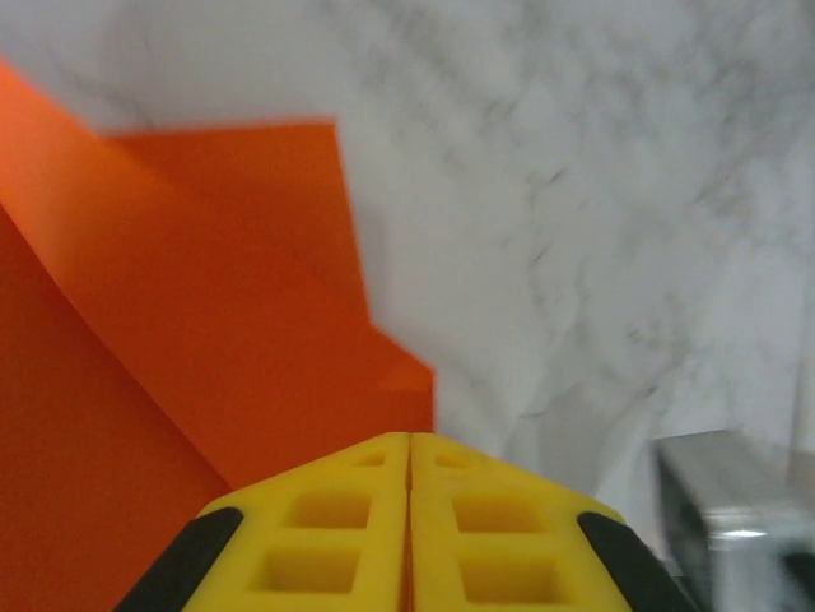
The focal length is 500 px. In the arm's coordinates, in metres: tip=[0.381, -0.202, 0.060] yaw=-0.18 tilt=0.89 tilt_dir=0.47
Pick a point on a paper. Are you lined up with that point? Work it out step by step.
Paper: pixel (229, 319)
Where the gripper would land if lowered straight down: (308, 423)
Error right in the picture ~ -0.020 m
Error up in the picture ~ 0.026 m
Picture right, in the arm's axes = (cos(yaw), sin(yaw)) = (cos(-0.18), sin(-0.18)) = (0.984, -0.179)
Picture up, in the arm's axes = (-sin(yaw), cos(yaw)) = (0.179, 0.984)
Move = error right * picture right + error up * picture up = -0.020 * (0.984, -0.179) + 0.026 * (0.179, 0.984) = (-0.015, 0.029) m
New position = tip + move = (0.381, -0.202) + (-0.015, 0.029) = (0.366, -0.173) m
Length of the move = sqrt((-0.015)**2 + 0.029**2) = 0.033 m
Lined up (within 0.02 m)? 0.033 >= 0.02, so no
